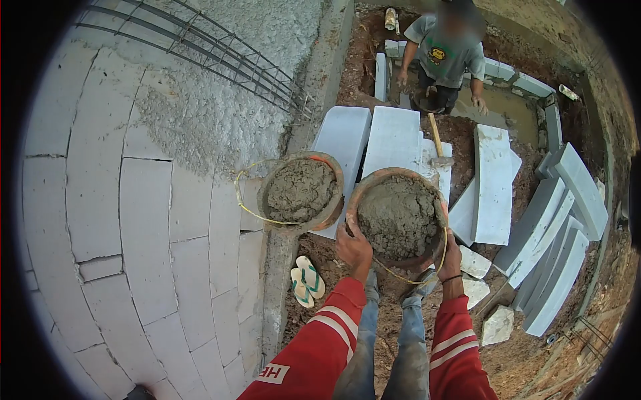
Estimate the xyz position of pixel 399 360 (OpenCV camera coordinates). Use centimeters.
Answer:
(24.0, 56.5, 54.0)

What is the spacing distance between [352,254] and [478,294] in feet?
2.789

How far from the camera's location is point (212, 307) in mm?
827

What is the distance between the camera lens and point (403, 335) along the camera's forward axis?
27.04 inches

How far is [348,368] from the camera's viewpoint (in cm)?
49.5

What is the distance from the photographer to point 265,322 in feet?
4.490

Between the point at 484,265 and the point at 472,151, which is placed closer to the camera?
the point at 484,265

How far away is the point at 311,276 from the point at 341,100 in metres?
1.181

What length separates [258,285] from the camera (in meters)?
1.229

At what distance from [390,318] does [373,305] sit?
0.308 metres

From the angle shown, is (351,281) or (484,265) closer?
(351,281)

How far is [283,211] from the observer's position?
665mm

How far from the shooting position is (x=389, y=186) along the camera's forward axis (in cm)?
57.3

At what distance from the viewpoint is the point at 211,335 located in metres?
0.823

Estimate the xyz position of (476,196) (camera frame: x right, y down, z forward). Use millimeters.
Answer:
(729, -29, 845)

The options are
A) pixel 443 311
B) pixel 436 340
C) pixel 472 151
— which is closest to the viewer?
pixel 436 340

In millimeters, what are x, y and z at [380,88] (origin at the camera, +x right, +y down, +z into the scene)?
(443, -1037, 1616)

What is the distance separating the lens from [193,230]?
679mm

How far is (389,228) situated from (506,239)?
717 millimetres

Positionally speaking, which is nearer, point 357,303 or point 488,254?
point 357,303

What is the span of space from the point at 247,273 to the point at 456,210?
3.970 feet

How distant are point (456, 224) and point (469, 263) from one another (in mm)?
220

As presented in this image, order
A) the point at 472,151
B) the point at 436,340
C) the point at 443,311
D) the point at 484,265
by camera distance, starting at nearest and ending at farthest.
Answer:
the point at 436,340 < the point at 443,311 < the point at 484,265 < the point at 472,151
